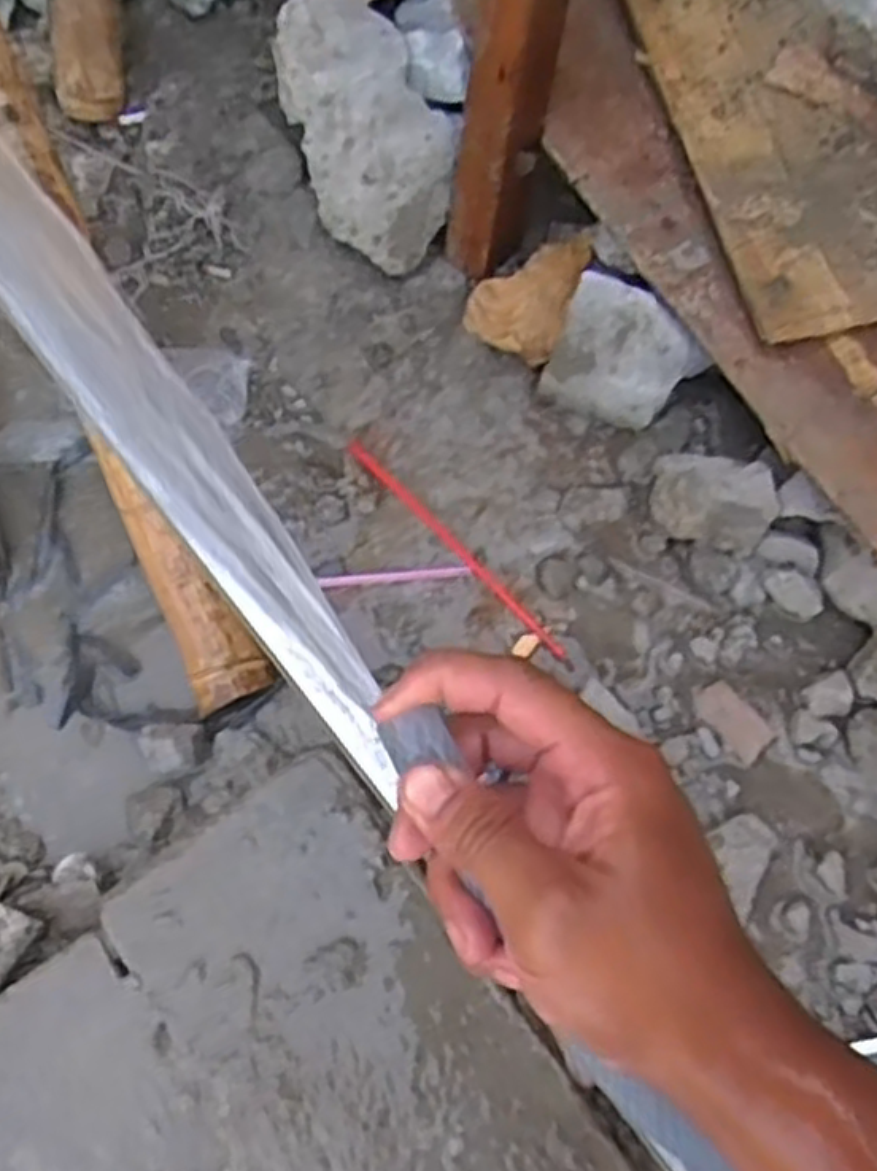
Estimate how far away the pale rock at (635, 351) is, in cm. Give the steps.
Edge pixels: (569, 305), (711, 365)
True size ≈ 12.3 cm
Size in pixels = √((711 − 569)² + (365 − 305)²) = 154 px
Focal length ≈ 1020 px
Depth = focal length × true size / size in pixels = 1020 × 12.3 / 154 = 81.5 cm
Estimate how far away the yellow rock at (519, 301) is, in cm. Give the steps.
Edge pixels: (583, 235), (522, 360)
True size ≈ 11.8 cm
Size in pixels = √((583 − 522)² + (360 − 235)²) = 139 px
Depth = focal length × true size / size in pixels = 1020 × 11.8 / 139 = 86.6 cm
